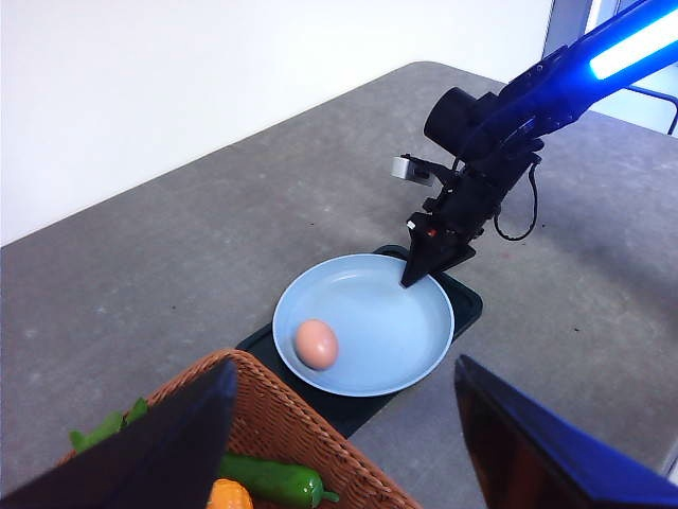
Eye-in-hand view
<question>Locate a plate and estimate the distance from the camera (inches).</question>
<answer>(392, 319), 22.5 in</answer>
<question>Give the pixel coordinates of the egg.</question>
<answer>(316, 344)</answer>
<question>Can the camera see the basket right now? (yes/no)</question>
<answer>Yes.</answer>
